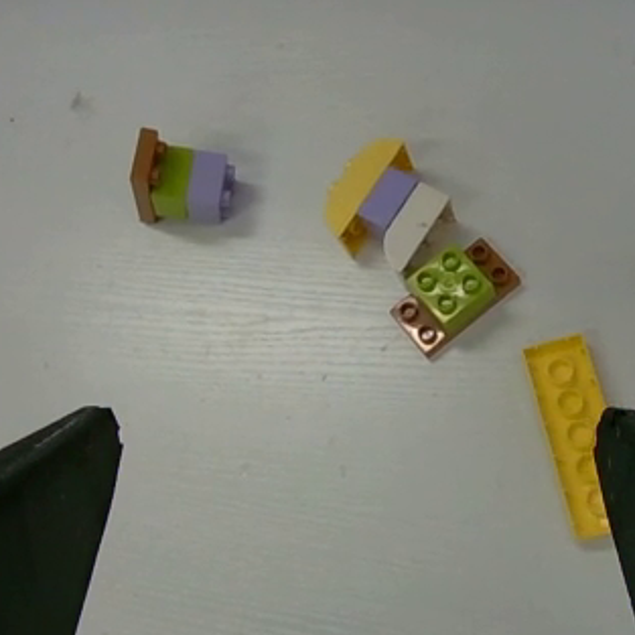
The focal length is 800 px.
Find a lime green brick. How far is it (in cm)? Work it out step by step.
Pixel: (451, 287)
Opposite edges: (429, 263), (477, 315)
Apparent size = √((477 - 429)² + (315 - 263)²) = 71 px
Actual size ≈ 3.5 cm
Distance = focal length × actual size / apparent size = 800 × 3.5 / 71 = 39.4 cm
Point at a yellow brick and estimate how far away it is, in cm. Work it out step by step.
Pixel: (565, 378)
Opposite edges: (555, 342), (606, 532)
Apparent size = √((606 - 555)² + (532 - 342)²) = 197 px
Actual size ≈ 9.3 cm
Distance = focal length × actual size / apparent size = 800 × 9.3 / 197 = 37.8 cm
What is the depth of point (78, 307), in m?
0.479
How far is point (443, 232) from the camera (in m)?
0.437
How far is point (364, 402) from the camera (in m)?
0.419
